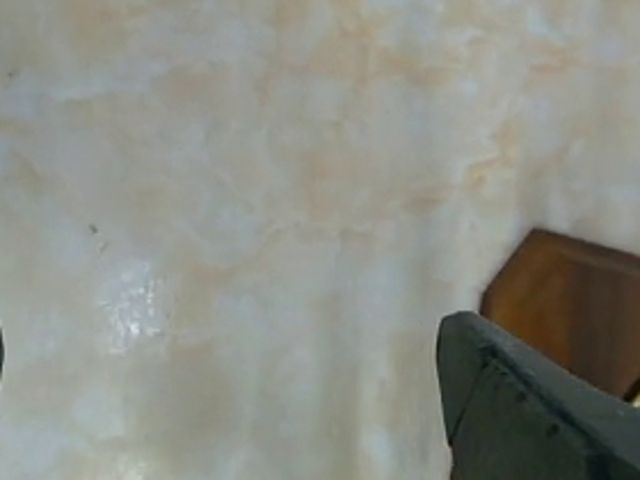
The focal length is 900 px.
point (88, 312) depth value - 30.3 centimeters
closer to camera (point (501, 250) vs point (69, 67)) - point (69, 67)
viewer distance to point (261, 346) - 34.6 centimeters
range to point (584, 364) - 43.4 centimeters
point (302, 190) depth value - 35.3 centimeters
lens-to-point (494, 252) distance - 41.7 centimeters
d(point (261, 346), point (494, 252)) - 12.8 centimeters
